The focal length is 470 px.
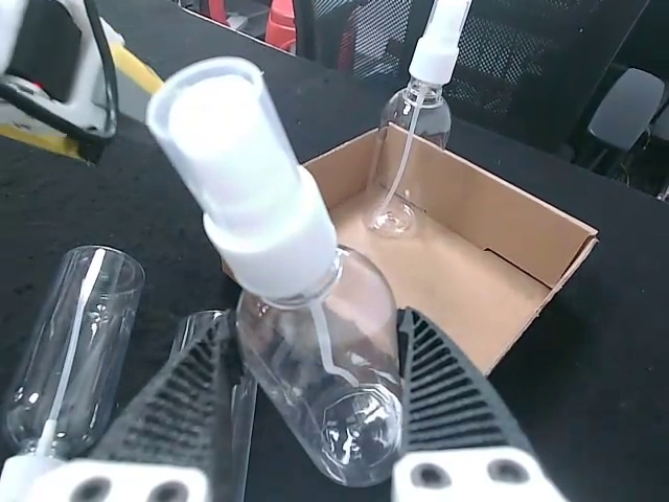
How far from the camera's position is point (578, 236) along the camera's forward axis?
279mm

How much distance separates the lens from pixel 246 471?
0.209 metres

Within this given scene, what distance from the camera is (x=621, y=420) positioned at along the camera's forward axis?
0.243 m

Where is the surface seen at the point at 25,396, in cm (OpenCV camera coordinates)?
(-12.6, 6.3, 19.8)

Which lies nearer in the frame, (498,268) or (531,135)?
(498,268)

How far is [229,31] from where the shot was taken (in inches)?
20.24

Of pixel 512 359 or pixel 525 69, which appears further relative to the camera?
pixel 525 69

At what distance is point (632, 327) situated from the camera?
0.935 feet

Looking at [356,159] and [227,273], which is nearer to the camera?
[227,273]

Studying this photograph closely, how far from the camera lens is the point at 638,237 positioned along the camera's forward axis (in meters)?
0.341

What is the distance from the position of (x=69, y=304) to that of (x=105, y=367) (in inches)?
1.36

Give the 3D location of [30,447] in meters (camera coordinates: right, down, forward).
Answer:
(-0.119, 0.080, 0.189)

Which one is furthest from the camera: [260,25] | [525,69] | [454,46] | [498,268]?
[260,25]

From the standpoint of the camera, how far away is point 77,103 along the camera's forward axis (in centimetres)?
16.1

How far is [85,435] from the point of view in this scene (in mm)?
202

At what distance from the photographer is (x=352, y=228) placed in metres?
0.326

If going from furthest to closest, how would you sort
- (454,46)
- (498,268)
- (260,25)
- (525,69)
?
(260,25), (525,69), (498,268), (454,46)

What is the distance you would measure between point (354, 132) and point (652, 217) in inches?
9.38

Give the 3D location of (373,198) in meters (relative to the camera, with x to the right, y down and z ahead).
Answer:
(0.032, -0.035, 0.344)

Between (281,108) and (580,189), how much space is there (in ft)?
0.837

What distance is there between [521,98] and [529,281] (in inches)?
13.89

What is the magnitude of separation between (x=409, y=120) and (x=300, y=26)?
16.01 inches

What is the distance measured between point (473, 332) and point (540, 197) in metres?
0.146
